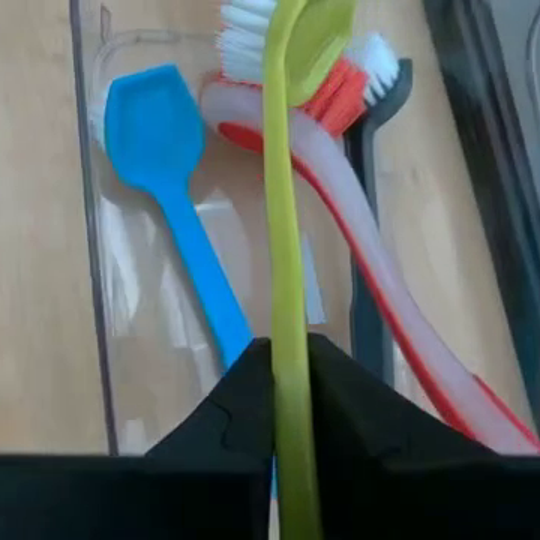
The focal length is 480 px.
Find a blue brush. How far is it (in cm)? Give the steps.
Position in the image: (150, 125)
Endpoints: (125, 77), (247, 320)
Size in pixels = √((247 - 125)² + (320 - 77)²) = 272 px
True size ≈ 11.6 cm
Depth = focal length × true size / size in pixels = 480 × 11.6 / 272 = 20.5 cm
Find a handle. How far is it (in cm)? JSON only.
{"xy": [227, 321], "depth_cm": 20.6}
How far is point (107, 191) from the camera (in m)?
0.214
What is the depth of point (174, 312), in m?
0.216
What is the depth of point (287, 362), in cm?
8.5
